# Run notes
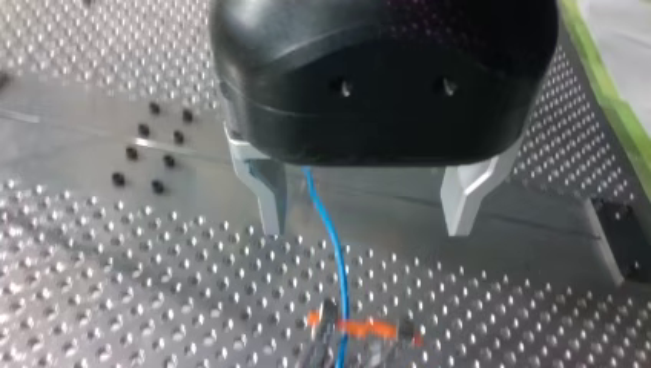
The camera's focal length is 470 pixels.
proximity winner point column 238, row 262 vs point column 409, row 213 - Point column 238, row 262.
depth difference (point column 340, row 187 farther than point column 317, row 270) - 65 millimeters.
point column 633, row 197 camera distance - 518 millimeters.
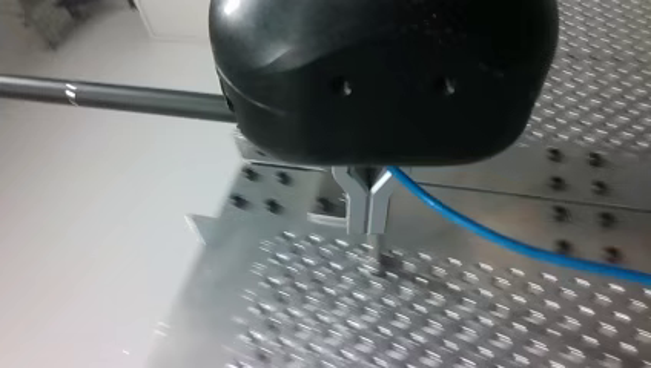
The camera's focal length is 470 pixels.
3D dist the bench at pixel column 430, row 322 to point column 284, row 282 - 102 millimeters.
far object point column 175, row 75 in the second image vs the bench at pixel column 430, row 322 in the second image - Point column 175, row 75 in the second image.
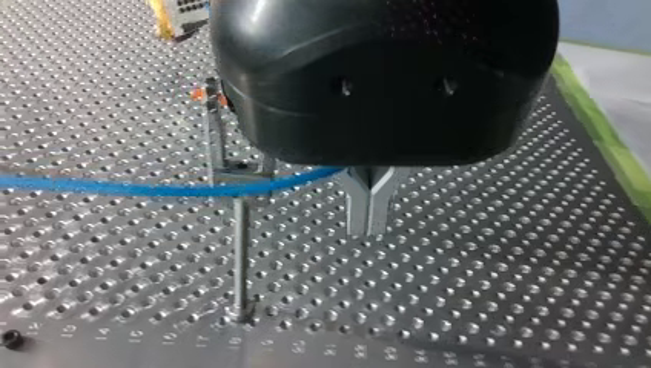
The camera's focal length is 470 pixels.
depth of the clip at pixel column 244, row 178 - 231 millimeters.
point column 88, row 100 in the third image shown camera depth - 471 millimeters.
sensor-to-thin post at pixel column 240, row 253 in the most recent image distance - 277 millimeters.
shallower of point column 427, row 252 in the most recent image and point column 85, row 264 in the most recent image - Point column 85, row 264 in the most recent image.
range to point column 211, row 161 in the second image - 1419 millimeters.
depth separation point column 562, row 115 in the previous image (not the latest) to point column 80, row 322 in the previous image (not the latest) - 699 millimeters.
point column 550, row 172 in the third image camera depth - 499 millimeters.
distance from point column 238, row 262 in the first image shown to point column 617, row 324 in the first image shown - 322 millimeters.
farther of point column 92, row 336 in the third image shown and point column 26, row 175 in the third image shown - Point column 26, row 175 in the third image shown.
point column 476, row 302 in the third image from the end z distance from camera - 379 millimeters.
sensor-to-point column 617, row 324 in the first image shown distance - 398 millimeters.
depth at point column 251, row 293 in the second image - 323 millimeters.
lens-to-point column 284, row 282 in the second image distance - 326 millimeters.
